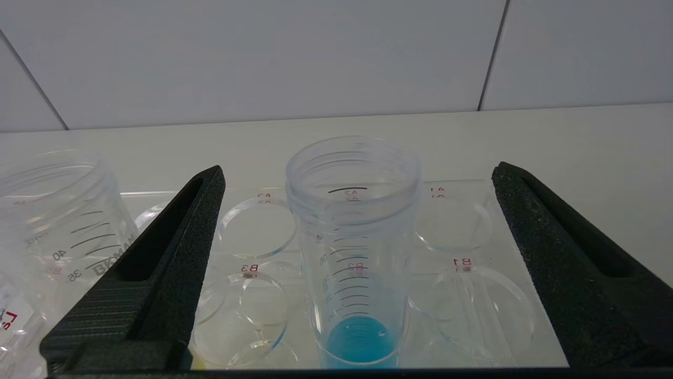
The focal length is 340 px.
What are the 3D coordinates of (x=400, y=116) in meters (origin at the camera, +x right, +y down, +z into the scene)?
(0.093, -0.097, 0.467)

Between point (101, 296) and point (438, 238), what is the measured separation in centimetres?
28.4

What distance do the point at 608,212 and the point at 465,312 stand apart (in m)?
0.193

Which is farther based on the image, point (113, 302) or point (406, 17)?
point (406, 17)

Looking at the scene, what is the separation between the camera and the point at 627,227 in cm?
31.3

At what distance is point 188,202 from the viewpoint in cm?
9.8

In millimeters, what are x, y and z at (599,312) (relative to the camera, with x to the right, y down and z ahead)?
(56, 26, 70)

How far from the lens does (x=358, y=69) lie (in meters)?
0.435

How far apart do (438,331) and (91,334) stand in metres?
0.241

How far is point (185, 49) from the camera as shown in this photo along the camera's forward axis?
0.422m

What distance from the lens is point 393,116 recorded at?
46.9 cm

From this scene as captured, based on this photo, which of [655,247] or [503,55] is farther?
[503,55]

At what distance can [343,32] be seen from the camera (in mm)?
404

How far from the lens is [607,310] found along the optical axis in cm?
6.8

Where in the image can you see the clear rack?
[473, 274]

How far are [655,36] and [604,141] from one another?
13.0 cm

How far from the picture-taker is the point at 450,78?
1.431 feet

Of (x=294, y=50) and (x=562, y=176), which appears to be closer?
(x=562, y=176)
